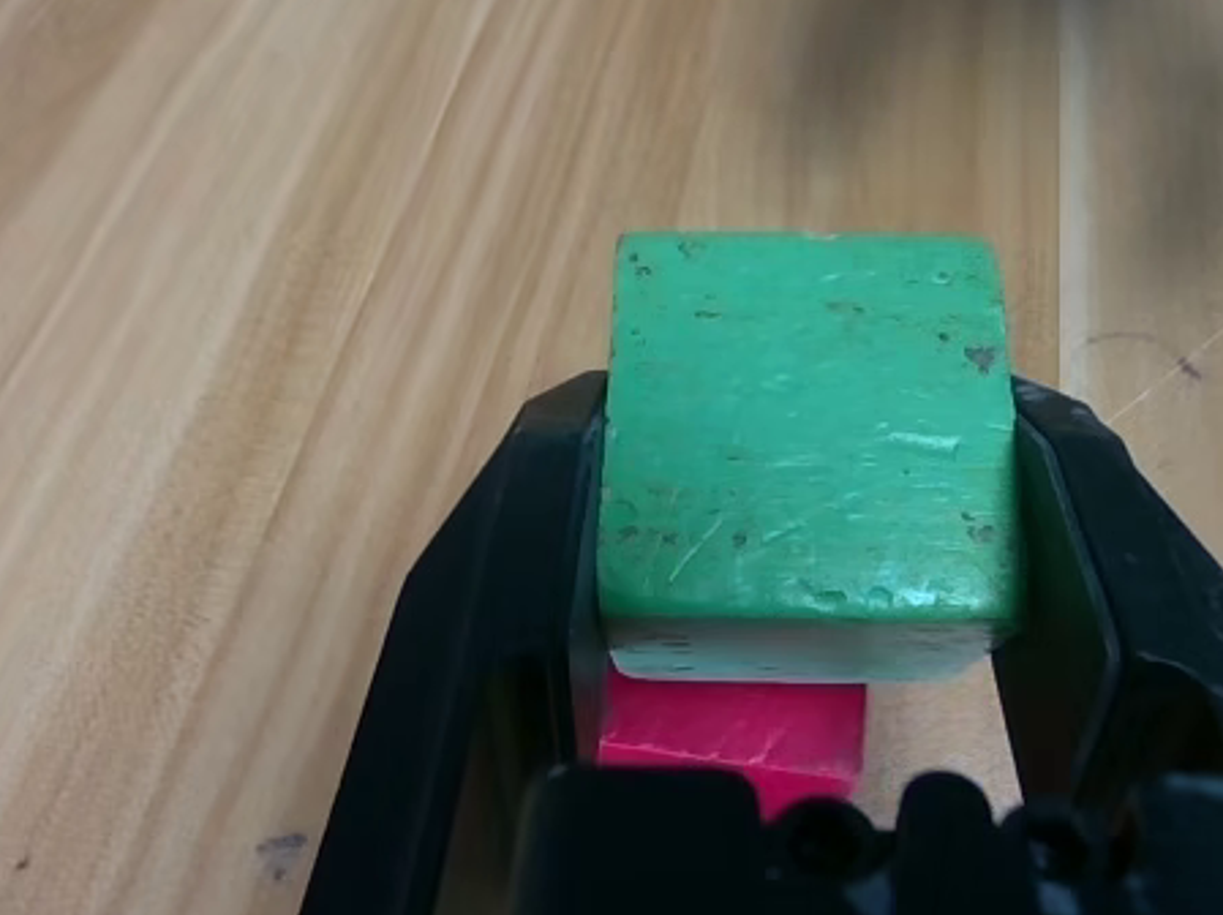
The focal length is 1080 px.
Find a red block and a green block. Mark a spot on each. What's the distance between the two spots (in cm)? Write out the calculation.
Red block: pixel (791, 736), depth ≈ 13.4 cm
Green block: pixel (810, 505), depth ≈ 9.9 cm
Difference in the image plane ≈ 3.4 cm
Depth difference = 13.4 - 9.9 = 3.5 cm
Straight-line distance = sqrt(difference in the image plane^2 + depth difference^2) = sqrt(3.4^2 + 3.5^2) = 4.9 cm
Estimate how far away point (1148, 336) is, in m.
0.210
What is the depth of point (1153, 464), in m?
0.194
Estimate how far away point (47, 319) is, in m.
0.207
